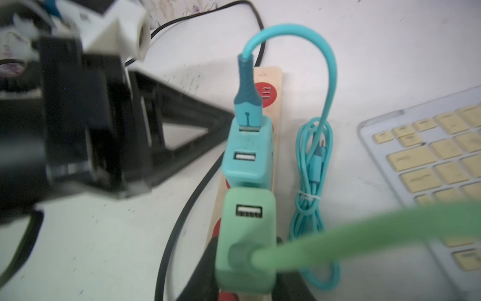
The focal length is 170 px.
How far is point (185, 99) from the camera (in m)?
0.13
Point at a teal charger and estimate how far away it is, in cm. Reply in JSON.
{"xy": [248, 161], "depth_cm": 8.6}
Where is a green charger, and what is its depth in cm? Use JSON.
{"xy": [239, 221], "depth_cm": 7.6}
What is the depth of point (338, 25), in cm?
25.4
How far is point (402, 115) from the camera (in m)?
0.16
